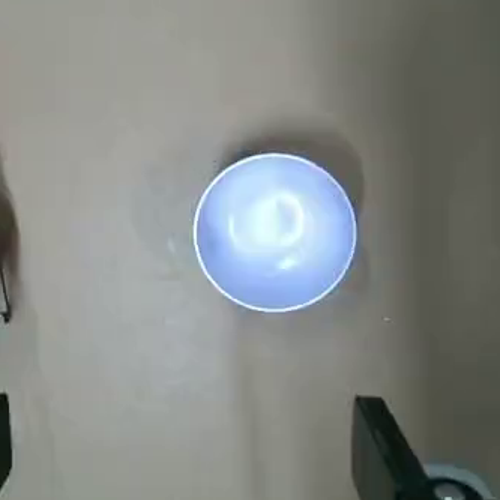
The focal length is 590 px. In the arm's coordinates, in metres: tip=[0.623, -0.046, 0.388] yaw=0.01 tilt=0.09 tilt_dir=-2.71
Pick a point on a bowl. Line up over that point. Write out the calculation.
Bowl: at (275, 231)
Where the gripper would land: (247, 204)
Gap right in the image ≈ 0.026 m
Gap up in the image ≈ -0.025 m
Image right, in the arm's axes = (cos(yaw), sin(yaw)) = (cos(0.01), sin(0.01)) = (1.000, 0.010)
Image up, in the arm's axes = (-sin(yaw), cos(yaw)) = (-0.010, 1.000)
Move = gap right × image right + gap up × image up = 0.026 × (1.000, 0.010) + (-0.025) × (-0.010, 1.000) = (0.026, -0.025) m
Target = tip + move = (0.623, -0.046) + (0.026, -0.025) = (0.649, -0.071) m
Distance to move = √(0.026² + (-0.025)²) = 0.036 m
Lined up before the move (within 0.02 m)? 0.036 ≥ 0.02, so no
